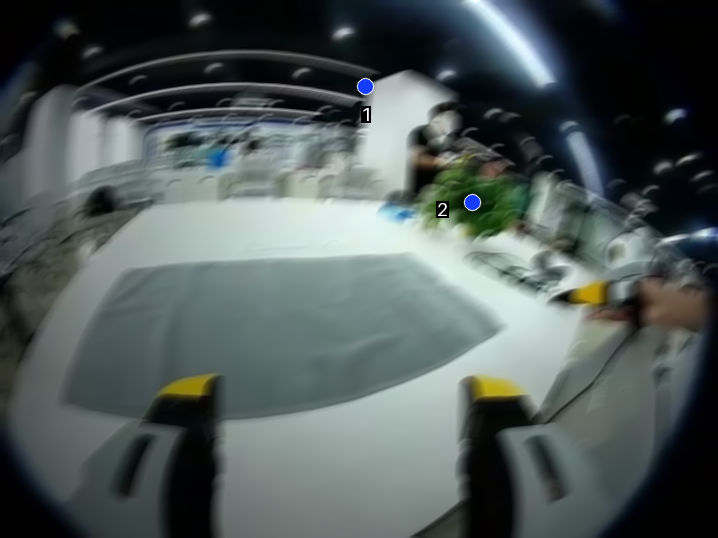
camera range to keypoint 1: 379.4 cm
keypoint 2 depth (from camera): 72.6 cm
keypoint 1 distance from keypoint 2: 471.6 cm
